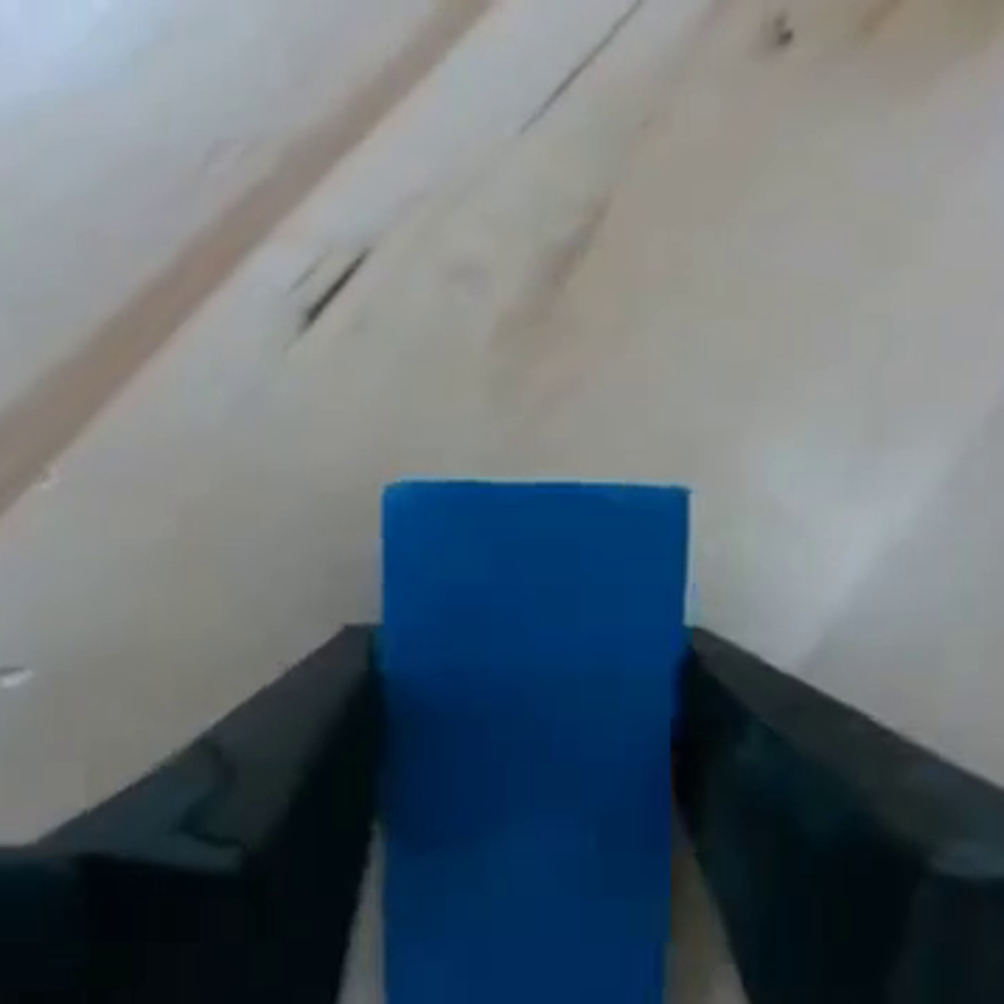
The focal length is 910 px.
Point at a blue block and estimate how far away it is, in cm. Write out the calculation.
Position in the image: (537, 570)
Edges: (385, 745), (668, 745)
Span in the image = 668 - 385 = 283 px
Physical span ≈ 2.8 cm
Depth = focal length * physical span / span in the image = 910 * 2.8 / 283 = 9.0 cm
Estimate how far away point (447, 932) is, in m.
0.09
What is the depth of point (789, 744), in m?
0.07
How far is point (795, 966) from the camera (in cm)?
7.5
